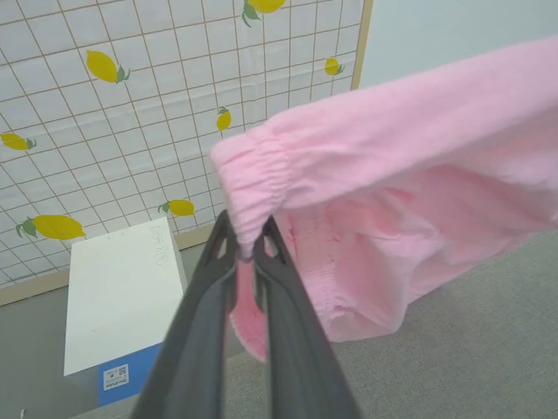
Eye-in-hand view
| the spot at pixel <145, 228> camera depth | 0.692 m. |
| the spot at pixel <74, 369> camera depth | 0.482 m. |
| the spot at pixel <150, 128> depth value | 0.550 m. |
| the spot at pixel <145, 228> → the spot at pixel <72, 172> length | 0.207 m. |
